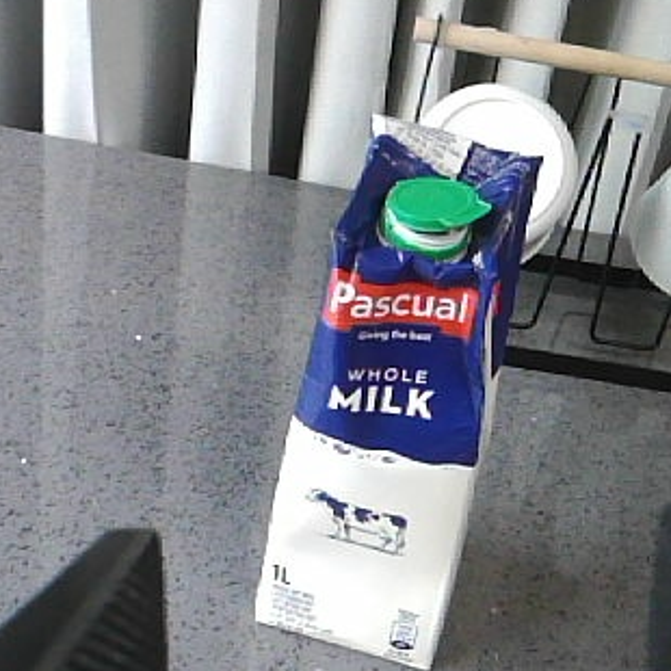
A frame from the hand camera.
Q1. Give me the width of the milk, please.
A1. ~2.5 in.

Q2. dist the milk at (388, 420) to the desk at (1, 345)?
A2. ~11.5 in.

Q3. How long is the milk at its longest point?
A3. ~8.1 in.

